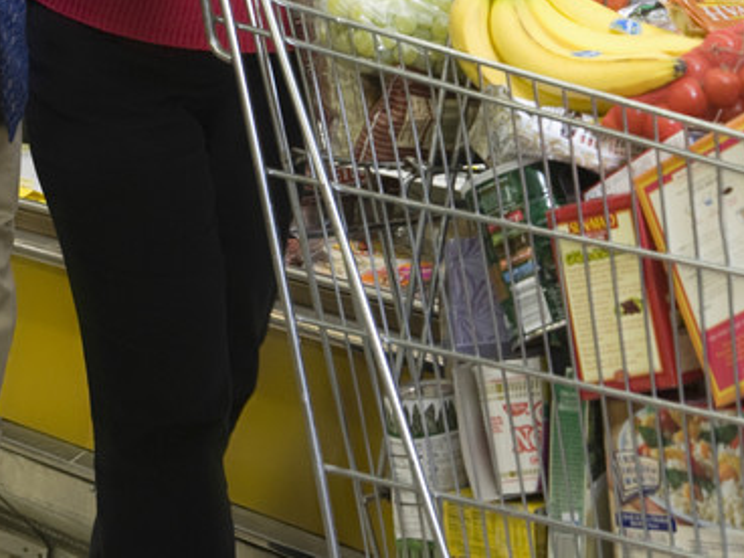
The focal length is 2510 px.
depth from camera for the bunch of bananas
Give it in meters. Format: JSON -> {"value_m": 2.08}
